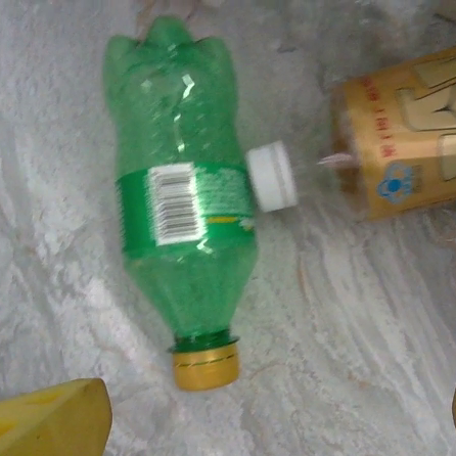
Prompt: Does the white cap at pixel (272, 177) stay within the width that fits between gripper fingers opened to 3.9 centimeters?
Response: yes

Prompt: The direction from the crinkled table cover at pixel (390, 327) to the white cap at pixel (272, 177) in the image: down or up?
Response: up

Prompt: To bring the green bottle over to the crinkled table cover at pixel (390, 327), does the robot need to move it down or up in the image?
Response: down

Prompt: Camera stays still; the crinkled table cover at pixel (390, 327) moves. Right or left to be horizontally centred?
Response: left

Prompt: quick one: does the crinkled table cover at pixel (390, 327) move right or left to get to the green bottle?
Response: left

